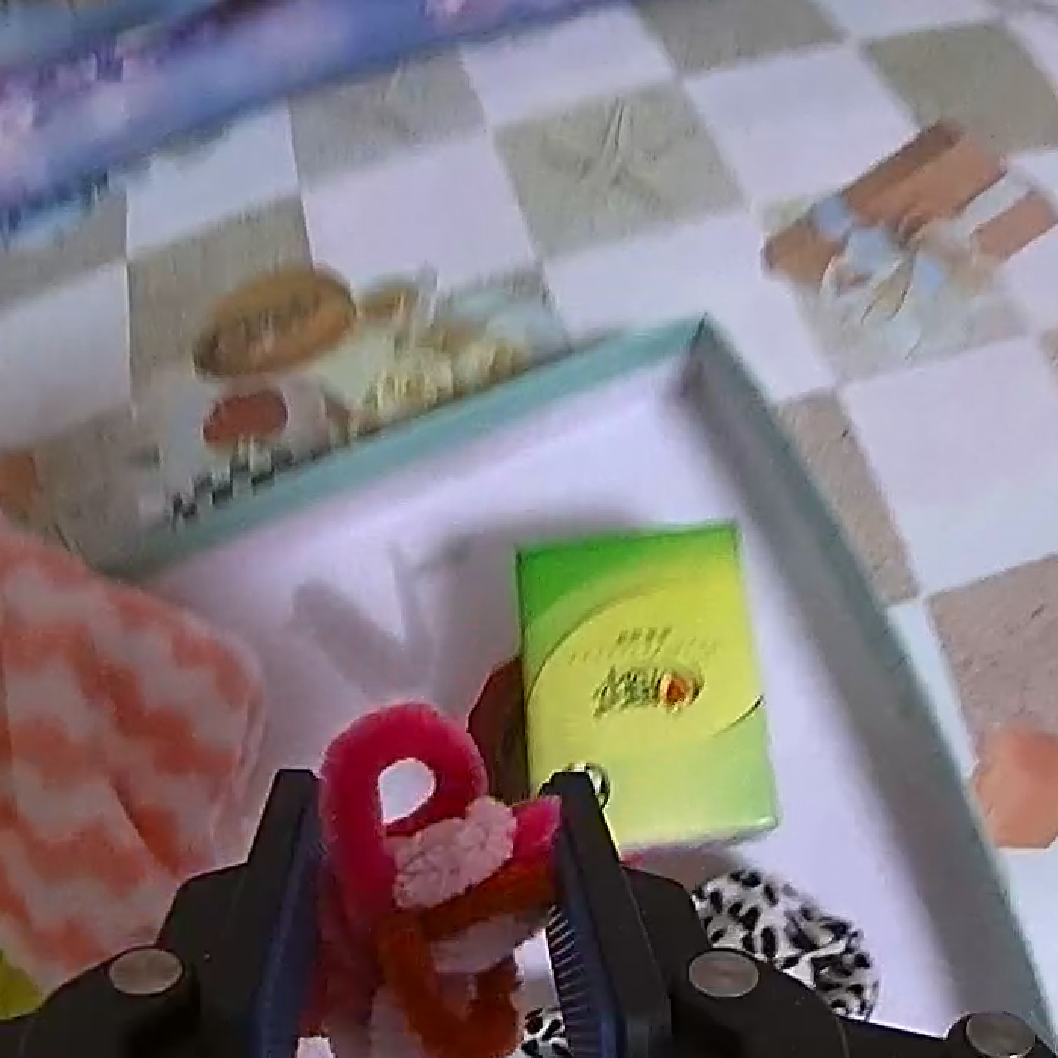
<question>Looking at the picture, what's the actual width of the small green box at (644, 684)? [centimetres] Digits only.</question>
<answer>4.6</answer>
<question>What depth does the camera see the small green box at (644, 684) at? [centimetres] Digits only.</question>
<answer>17.2</answer>
